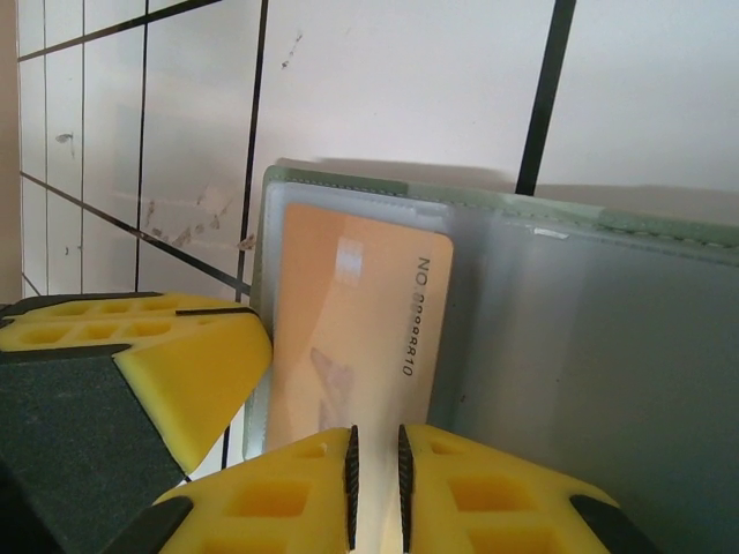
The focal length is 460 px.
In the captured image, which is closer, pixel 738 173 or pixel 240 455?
pixel 738 173

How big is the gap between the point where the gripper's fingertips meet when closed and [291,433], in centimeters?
4.1

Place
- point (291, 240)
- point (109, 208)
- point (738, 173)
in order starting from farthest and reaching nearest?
point (109, 208), point (291, 240), point (738, 173)

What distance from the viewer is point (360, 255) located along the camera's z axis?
10.3cm

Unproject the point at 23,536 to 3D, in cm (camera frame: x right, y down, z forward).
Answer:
(-8.1, 6.0, 10.6)

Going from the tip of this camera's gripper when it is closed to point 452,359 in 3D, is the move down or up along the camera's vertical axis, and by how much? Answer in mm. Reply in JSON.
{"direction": "up", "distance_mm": 18}

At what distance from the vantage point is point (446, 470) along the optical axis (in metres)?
0.07

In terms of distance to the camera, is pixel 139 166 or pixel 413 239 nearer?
pixel 413 239

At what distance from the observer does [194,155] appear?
0.18 m

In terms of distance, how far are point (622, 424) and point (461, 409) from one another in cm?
3.1

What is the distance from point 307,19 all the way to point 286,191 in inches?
1.98

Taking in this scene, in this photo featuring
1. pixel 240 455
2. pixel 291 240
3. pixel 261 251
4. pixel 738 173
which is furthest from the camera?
pixel 240 455

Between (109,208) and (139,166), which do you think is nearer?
(139,166)

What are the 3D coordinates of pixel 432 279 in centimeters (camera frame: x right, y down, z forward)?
(1.3, 0.0, 9.1)

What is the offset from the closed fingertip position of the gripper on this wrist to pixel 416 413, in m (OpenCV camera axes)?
(0.008, -0.007, 0.003)

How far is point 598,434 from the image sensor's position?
0.252 feet

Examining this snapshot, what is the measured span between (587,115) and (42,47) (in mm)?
416

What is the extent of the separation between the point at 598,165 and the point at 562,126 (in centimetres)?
1.0

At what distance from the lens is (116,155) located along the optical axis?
9.65 inches

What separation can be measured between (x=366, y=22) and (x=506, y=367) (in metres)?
0.09

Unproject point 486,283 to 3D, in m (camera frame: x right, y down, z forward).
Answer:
(0.023, 0.000, 0.090)

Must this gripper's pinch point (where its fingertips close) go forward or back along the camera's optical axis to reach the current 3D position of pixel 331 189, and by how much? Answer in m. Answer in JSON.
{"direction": "forward", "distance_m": 0.022}

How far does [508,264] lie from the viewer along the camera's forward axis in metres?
0.09

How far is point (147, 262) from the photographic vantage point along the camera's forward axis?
0.733 ft

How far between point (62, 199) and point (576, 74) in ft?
1.18

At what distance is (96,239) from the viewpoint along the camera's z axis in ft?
0.91

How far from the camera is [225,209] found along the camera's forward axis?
16.7 cm
